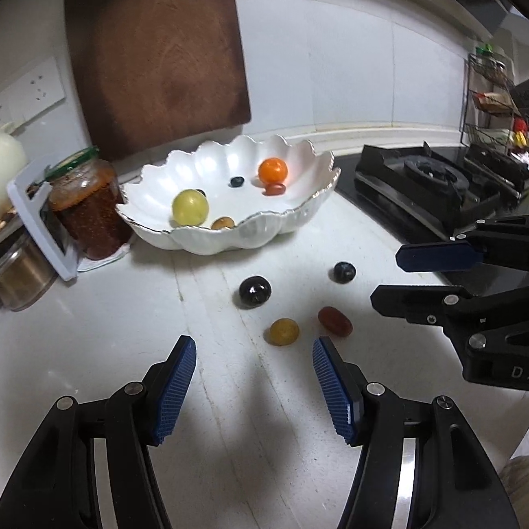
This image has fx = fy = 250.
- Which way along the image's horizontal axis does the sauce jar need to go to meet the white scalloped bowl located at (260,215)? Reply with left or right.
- right
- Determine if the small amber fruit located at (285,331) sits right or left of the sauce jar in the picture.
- right
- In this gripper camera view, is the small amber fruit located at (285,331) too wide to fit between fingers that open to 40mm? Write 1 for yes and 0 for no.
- 0
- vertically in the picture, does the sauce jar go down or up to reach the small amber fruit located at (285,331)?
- down
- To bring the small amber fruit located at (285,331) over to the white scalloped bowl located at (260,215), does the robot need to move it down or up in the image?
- up
